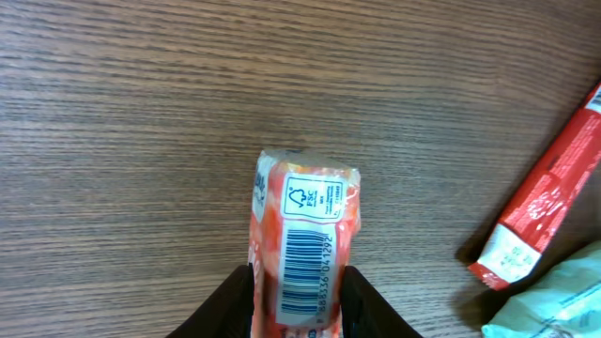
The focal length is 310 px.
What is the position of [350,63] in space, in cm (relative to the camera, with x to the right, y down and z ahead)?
(2.4, -4.8, 13.9)

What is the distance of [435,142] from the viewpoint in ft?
0.512

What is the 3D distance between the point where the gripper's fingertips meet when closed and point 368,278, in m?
0.076

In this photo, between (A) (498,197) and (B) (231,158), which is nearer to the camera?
(B) (231,158)

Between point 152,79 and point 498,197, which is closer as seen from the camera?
point 152,79

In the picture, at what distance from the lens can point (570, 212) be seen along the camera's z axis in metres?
0.189

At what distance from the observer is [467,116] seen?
159 millimetres

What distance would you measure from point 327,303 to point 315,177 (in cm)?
3.6

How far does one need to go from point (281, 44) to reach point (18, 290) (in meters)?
0.143

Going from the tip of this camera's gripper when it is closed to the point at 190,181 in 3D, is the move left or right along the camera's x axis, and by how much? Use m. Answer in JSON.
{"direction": "left", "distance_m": 0.045}

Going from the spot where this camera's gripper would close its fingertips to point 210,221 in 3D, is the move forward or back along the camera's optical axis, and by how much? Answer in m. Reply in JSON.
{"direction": "forward", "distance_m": 0.037}

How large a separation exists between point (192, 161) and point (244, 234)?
1.55 inches

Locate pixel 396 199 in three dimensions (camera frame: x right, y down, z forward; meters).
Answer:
(0.051, 0.016, 0.155)

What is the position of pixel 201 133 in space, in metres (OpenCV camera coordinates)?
(-0.040, -0.014, 0.126)

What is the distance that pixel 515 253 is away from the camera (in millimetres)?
165

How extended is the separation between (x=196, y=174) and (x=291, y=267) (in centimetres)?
6.5

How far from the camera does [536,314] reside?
0.542 ft

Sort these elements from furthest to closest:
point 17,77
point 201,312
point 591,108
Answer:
point 591,108
point 17,77
point 201,312

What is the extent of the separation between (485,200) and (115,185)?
18.6cm

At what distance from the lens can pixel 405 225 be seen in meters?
0.159

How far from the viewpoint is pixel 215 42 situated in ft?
0.402

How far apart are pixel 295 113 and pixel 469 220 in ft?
0.380

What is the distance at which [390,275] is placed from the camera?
0.161 meters

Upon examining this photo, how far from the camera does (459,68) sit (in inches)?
6.05

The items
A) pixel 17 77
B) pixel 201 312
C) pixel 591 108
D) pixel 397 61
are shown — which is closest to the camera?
pixel 201 312

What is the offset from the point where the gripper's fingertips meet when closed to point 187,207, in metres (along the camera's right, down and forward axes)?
(-0.046, -0.018, 0.034)
